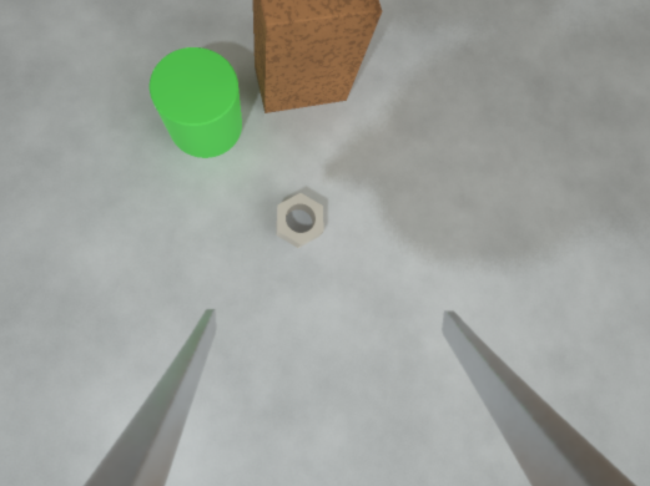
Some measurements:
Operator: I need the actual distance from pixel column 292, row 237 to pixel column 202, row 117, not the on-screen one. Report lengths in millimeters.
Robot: roughly 97 millimetres
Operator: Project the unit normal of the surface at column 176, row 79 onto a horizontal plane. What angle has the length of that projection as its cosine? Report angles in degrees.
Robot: roughly 90°
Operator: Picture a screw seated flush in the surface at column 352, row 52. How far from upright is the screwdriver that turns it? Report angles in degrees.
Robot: roughly 90°
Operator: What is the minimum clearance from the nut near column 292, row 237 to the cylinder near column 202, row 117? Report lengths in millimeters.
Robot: roughly 59 millimetres
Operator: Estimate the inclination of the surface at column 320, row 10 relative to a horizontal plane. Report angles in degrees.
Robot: roughly 1°
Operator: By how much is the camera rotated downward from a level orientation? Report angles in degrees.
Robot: roughly 77°
